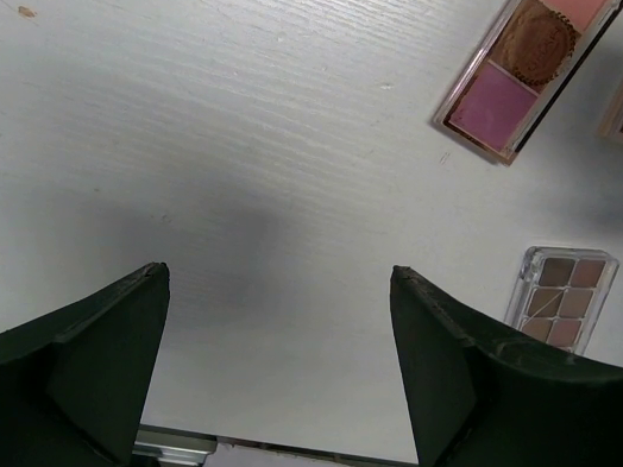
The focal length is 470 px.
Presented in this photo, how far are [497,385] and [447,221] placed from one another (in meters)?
0.19

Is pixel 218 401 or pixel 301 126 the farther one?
pixel 218 401

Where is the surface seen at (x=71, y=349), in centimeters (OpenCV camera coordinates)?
(-4.5, 2.2, 8.5)

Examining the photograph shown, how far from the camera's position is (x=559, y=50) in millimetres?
219

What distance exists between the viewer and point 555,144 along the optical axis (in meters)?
0.24

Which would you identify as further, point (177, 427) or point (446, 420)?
point (177, 427)

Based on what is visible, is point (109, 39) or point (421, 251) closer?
point (109, 39)

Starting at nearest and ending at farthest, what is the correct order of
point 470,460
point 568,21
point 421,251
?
point 470,460 < point 568,21 < point 421,251

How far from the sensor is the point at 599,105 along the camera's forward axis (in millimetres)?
240

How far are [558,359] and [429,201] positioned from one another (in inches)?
6.90

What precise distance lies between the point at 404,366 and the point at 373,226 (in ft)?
0.41

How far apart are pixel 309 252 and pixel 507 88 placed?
0.12 meters

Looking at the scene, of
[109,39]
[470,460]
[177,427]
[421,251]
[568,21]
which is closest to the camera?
[470,460]

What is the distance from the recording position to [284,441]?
0.981ft

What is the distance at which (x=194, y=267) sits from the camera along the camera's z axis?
0.791 ft

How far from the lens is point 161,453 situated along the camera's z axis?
0.941ft

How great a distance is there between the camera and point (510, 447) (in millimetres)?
68

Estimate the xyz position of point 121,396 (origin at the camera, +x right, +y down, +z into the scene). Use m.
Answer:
(-0.045, 0.039, 0.110)

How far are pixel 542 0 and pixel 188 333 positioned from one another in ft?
0.79

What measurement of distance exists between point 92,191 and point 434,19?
0.584 ft

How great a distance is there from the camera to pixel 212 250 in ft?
0.78

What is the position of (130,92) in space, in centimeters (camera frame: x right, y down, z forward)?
(-8.1, -6.3, 20.2)

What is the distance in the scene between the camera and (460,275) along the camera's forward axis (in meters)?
0.27
